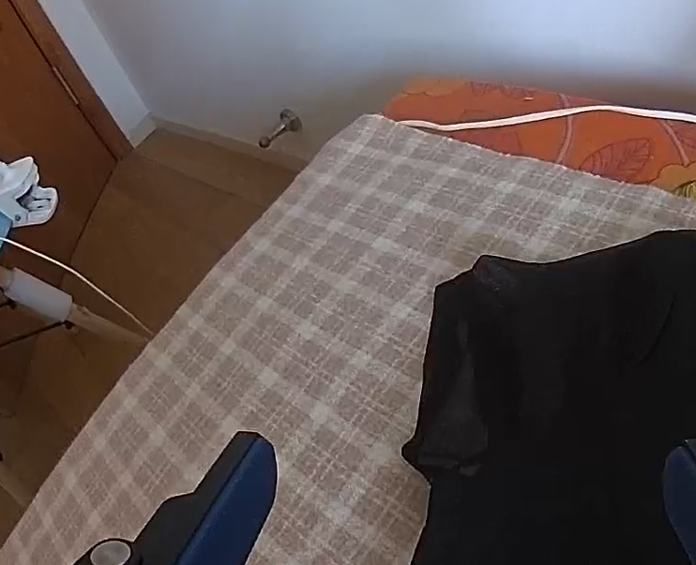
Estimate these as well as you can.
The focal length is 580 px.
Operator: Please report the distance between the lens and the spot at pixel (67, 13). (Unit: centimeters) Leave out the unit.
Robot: 124.0
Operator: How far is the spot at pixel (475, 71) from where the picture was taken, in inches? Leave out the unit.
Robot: 23.0
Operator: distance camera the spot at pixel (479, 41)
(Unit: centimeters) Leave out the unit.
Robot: 54.6
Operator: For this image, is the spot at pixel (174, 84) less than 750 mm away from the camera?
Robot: No
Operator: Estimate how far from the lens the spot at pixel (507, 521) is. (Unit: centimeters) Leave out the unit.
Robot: 22.1
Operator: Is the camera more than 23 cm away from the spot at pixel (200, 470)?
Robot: Yes
